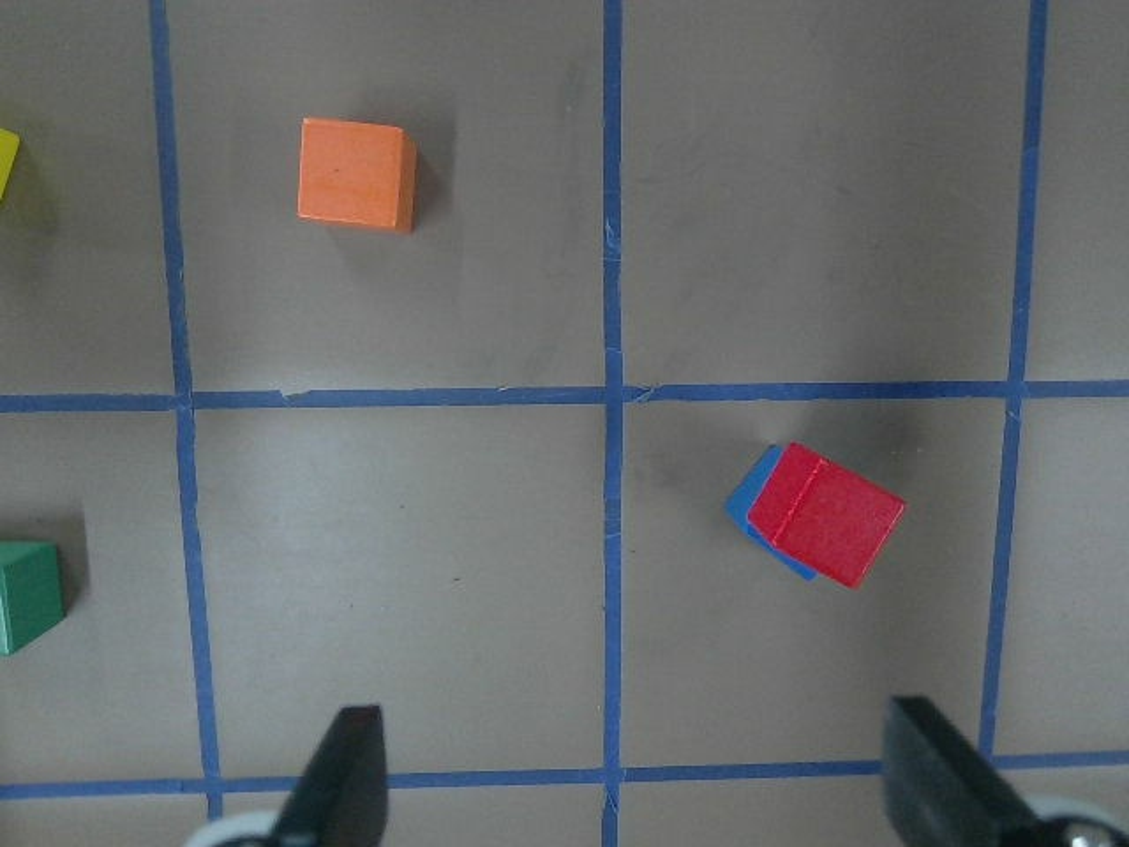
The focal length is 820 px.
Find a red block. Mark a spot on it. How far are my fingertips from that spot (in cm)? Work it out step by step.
Where the fingertips would meet: pixel (628, 719), depth ≈ 16.0 cm
Red block: pixel (824, 516), depth ≈ 39.6 cm
Ahead = object depth - fingertip depth = 39.6 - 16.0 = 23.6 cm
Right of the fingertips ≈ 11.2 cm
Down from the fingertips ≈ -1.3 cm
Straight-line distance = √(ahead² + right² + down²) = √(23.6² + 11.2² + (-1.3)²) = 26.2 cm
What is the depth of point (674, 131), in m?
0.455
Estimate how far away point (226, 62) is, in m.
0.442
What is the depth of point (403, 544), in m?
0.486
